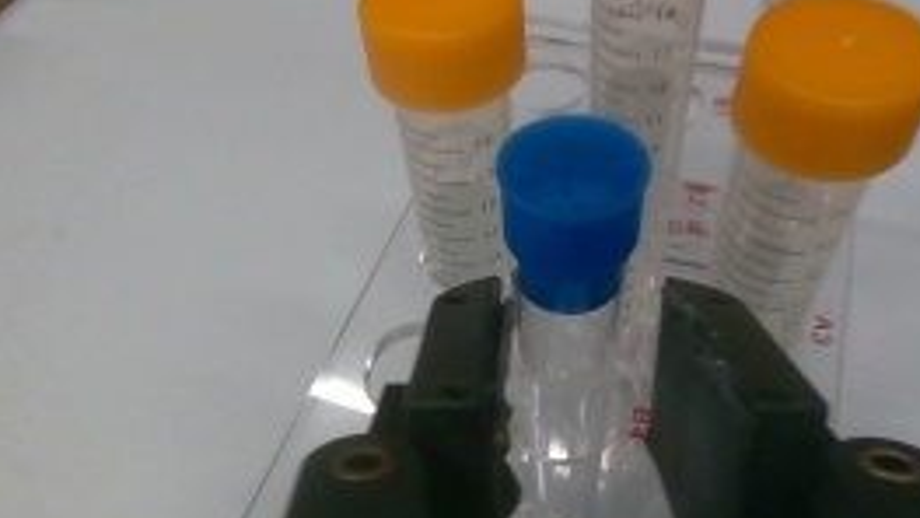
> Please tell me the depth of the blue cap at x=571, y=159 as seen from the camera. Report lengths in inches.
2.7
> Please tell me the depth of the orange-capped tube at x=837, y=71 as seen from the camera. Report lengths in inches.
3.1
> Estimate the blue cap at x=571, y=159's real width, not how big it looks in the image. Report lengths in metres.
0.012
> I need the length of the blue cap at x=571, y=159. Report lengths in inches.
0.8
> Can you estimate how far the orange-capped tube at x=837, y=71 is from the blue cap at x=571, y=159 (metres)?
0.032
